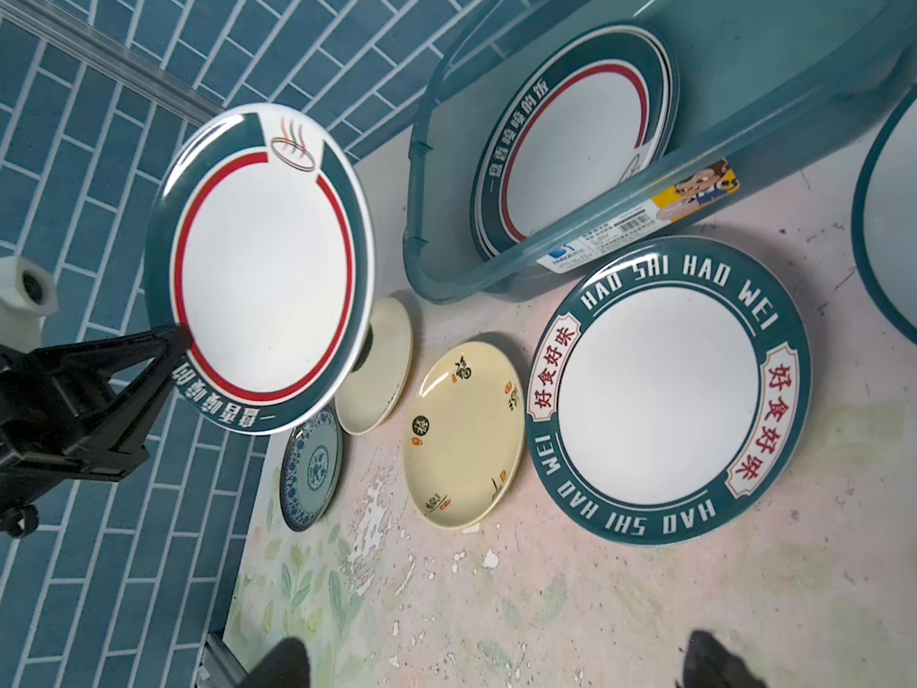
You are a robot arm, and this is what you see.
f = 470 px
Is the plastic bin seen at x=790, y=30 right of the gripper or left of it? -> Confirmed: right.
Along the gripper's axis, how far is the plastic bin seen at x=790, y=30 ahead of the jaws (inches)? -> About 11.8in.
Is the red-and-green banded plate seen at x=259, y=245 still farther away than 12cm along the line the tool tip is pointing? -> yep
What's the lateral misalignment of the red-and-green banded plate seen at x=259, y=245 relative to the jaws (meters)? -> Roughly 0.144m left for the red-and-green banded plate seen at x=259, y=245.
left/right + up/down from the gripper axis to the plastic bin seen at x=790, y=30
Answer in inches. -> To line the gripper up with the plastic bin seen at x=790, y=30 in its own frame, it should move 7.6in right and 5.6in up.
